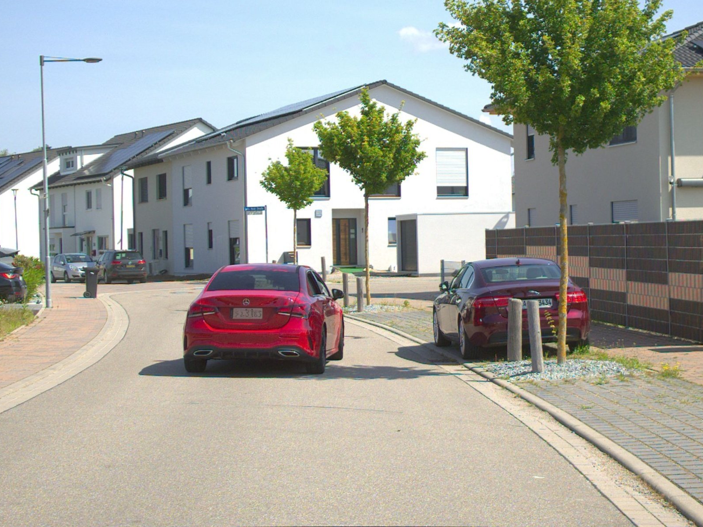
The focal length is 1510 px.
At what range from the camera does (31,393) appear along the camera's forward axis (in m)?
16.5

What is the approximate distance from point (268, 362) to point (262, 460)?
7.72 metres

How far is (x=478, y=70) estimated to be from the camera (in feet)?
64.2

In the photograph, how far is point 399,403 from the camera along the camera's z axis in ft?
51.8

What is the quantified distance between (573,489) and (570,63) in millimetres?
9557

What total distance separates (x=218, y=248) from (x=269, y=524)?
62042mm

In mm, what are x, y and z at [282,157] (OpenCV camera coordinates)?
(-2961, -4547, 64687)

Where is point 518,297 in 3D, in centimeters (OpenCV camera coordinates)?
(231, 46, 2084)

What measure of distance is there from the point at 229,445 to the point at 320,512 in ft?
10.7

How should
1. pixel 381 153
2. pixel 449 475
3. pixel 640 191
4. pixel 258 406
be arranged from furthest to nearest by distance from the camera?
pixel 640 191 → pixel 381 153 → pixel 258 406 → pixel 449 475

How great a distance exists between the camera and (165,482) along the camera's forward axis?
10140mm

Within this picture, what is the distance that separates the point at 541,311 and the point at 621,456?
6711 mm

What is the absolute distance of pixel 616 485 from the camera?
1030 centimetres

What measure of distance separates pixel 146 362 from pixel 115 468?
10.7m

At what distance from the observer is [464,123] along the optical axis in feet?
223

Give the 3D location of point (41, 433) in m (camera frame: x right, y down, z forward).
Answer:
(-2.61, 1.43, 12.69)

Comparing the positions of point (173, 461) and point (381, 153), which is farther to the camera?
point (381, 153)

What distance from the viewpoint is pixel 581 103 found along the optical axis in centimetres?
1825

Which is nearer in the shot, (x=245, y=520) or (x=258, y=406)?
(x=245, y=520)

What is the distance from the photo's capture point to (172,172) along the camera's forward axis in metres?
77.4

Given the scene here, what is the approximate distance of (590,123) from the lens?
724 inches

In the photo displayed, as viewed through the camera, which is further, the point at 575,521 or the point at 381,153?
the point at 381,153

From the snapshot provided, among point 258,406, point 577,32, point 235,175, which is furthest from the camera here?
point 235,175
